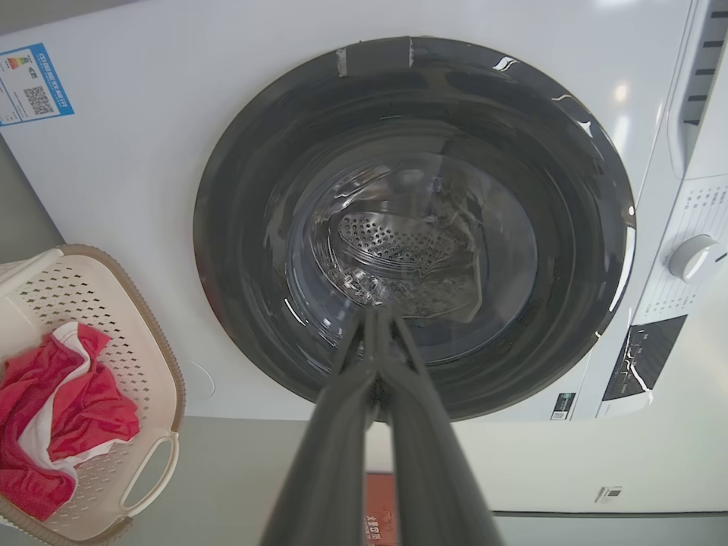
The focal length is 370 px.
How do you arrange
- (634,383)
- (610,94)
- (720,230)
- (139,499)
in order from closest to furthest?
(610,94) → (720,230) → (139,499) → (634,383)

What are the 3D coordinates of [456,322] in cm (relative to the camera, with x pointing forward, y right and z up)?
(51.7, 12.9, -6.9)

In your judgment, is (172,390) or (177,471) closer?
(172,390)

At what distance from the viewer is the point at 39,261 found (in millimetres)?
339

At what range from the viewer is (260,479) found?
3.280 feet

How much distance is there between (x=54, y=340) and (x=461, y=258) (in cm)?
51.8

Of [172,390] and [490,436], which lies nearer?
[172,390]

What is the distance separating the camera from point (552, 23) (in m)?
0.284

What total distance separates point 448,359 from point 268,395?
12.07 inches

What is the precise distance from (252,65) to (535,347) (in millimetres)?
443

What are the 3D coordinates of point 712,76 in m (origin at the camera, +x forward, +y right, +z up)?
(0.297, 0.312, 0.176)

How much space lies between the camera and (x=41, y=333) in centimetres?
47.0

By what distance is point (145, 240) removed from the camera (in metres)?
0.468

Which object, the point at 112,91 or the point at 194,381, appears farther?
the point at 194,381

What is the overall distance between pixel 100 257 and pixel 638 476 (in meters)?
1.070

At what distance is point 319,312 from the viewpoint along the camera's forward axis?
513mm

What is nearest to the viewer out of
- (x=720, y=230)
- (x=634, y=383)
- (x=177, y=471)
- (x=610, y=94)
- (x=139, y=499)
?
(x=610, y=94)

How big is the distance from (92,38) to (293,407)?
1.823ft

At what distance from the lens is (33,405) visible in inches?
16.18

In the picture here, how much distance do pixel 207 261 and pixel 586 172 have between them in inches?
16.18

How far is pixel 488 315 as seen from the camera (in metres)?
0.484

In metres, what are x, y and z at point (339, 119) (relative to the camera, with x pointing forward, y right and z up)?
(0.338, -0.023, 0.143)

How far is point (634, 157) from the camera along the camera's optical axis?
1.130ft
